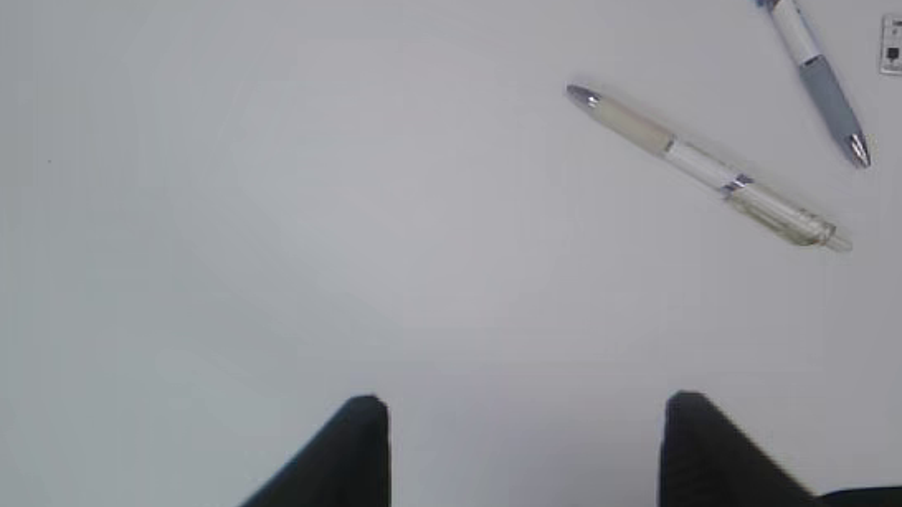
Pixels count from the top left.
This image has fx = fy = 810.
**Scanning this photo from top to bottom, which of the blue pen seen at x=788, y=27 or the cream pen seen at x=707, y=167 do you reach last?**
The cream pen

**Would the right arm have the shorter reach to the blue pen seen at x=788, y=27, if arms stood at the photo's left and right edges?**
Yes

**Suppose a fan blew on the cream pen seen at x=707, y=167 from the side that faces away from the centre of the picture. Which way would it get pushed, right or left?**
Left

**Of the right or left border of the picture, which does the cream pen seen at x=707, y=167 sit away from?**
Left

